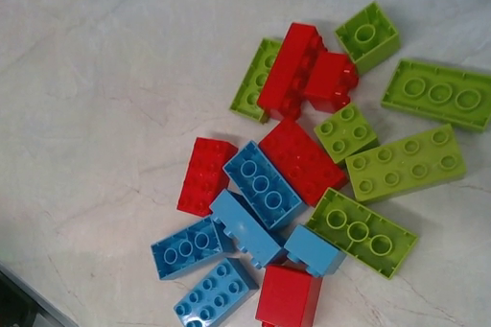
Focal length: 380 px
[request] In standard image coordinates, where y grows downward, which of the blue brick @ (225, 289) or the lime green brick @ (372, 239) has the smaller y value?
[reply] The lime green brick.
[request] If the lime green brick @ (372, 239) slid into the blue brick @ (225, 289), which way would the blue brick @ (225, 289) get knocked from the camera's view, right or left?
[reply] Left.
[request] A scan reads the image's pixels row by row starting from the bottom. Which does it reach first, the lime green brick @ (372, 239) or the blue brick @ (225, 289)?
[reply] The blue brick.
[request] As the camera sees it, on which side, right or left, is the blue brick @ (225, 289) free to be touched without a sideways swipe also catching the lime green brick @ (372, 239)?
[reply] Left.
